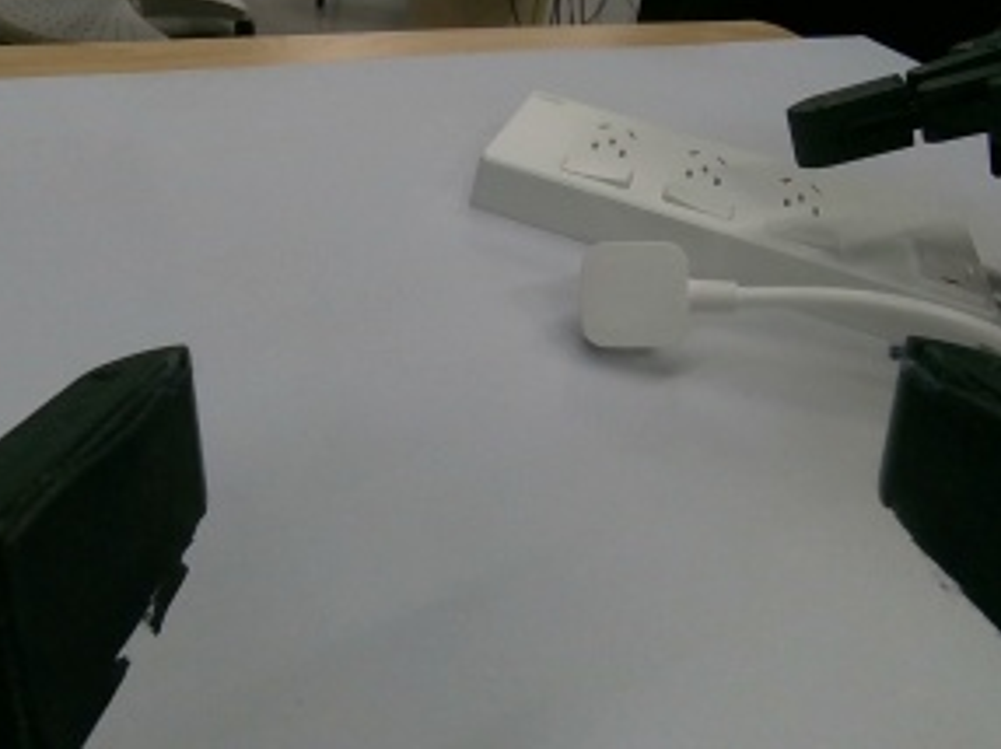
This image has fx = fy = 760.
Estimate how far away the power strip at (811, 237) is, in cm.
31.0
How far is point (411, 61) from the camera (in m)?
0.46
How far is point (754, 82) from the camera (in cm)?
52.5
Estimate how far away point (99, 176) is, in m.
0.31
